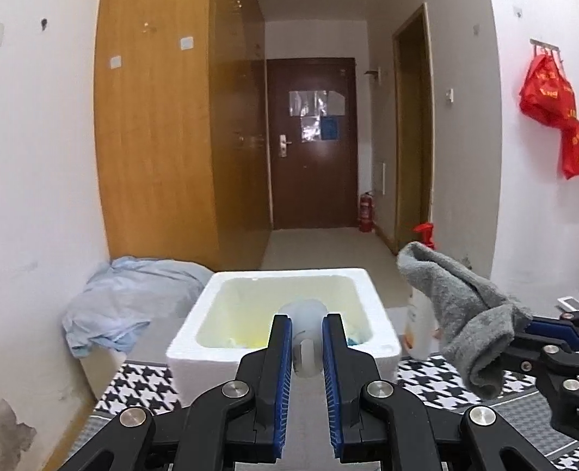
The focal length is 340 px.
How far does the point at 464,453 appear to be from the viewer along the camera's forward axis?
5.9cm

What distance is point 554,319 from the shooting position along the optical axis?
0.125 m

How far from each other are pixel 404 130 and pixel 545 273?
68.18 inches

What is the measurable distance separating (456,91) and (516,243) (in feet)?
2.930

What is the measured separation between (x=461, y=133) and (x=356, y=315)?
166.7cm

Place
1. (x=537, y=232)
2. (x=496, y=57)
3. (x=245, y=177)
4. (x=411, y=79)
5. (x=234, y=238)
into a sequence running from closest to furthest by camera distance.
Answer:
(x=496, y=57) → (x=537, y=232) → (x=234, y=238) → (x=245, y=177) → (x=411, y=79)

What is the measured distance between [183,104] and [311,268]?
185.4 cm

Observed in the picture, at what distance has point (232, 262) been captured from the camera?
1.788 m

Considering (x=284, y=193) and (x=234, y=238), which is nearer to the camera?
(x=234, y=238)

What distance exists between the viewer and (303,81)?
11.851 ft

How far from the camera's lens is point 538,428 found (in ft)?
0.870

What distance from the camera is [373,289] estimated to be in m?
0.330

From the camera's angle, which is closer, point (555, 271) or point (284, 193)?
point (555, 271)

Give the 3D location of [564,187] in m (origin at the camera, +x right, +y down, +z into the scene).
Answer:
(1.367, -0.247, 1.245)

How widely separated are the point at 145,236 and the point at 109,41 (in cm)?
97.2

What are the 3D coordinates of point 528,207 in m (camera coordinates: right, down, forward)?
(1.117, -0.136, 1.282)

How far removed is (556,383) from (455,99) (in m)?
1.919

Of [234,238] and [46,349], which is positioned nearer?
[46,349]

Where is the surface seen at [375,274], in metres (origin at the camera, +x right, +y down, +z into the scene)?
(0.690, 0.313, 2.633)

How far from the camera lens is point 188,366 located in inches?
9.06

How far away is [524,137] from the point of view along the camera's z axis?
1196 millimetres

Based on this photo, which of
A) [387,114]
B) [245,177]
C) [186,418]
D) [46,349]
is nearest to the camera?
[186,418]

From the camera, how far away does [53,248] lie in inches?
42.35
